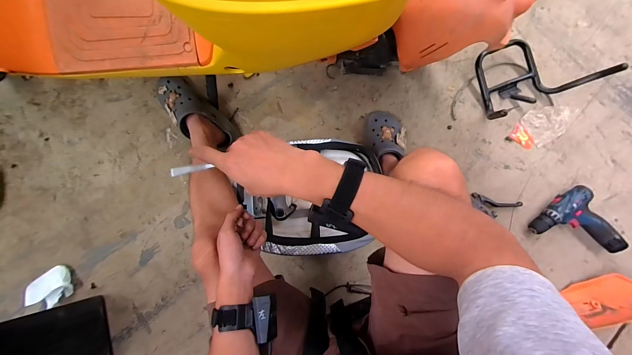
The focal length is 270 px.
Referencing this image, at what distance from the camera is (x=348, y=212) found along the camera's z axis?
0.286 m

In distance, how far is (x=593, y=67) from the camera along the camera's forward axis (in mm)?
789

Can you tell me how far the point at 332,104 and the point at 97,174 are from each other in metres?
0.646

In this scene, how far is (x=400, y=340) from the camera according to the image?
350 mm

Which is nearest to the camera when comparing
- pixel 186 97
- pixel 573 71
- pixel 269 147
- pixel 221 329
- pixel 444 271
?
pixel 444 271

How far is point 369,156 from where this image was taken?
666 mm

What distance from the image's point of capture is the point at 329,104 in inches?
31.55

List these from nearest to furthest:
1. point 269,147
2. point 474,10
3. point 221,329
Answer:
1. point 269,147
2. point 221,329
3. point 474,10

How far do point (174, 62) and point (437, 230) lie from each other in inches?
23.88

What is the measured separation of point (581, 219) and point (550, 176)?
0.418 ft

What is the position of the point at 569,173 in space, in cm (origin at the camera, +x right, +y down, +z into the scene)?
(70.6, -1.2, 75.3)

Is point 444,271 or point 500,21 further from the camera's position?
point 500,21

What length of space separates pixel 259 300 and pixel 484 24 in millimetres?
612

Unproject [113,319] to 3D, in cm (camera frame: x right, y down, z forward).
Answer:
(-48.9, 34.3, 65.2)

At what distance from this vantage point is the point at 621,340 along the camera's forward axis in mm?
694

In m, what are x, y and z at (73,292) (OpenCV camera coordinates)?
(-0.579, 0.274, 0.645)

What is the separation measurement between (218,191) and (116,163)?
1.120 ft

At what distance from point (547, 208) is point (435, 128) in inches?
14.03

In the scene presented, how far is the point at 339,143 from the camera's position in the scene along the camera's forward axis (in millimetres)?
670

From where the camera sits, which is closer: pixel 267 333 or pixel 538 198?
pixel 267 333

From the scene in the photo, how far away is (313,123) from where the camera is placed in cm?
78.8

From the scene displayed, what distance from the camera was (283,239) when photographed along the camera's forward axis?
23.18 inches
